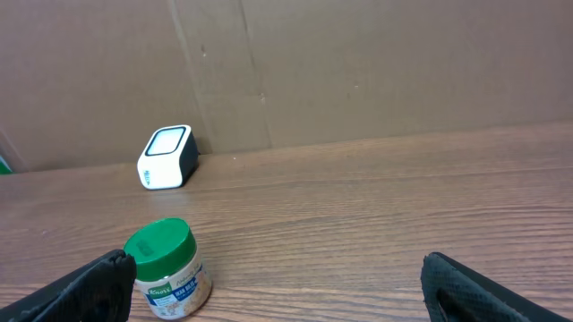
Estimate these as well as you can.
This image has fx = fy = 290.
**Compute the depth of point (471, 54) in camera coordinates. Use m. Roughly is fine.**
0.51 m

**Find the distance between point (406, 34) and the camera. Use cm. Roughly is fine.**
52 cm

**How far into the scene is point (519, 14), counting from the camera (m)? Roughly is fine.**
0.48 m

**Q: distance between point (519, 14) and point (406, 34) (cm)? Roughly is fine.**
18 cm

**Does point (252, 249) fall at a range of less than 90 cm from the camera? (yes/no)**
Yes

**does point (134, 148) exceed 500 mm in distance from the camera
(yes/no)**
Yes

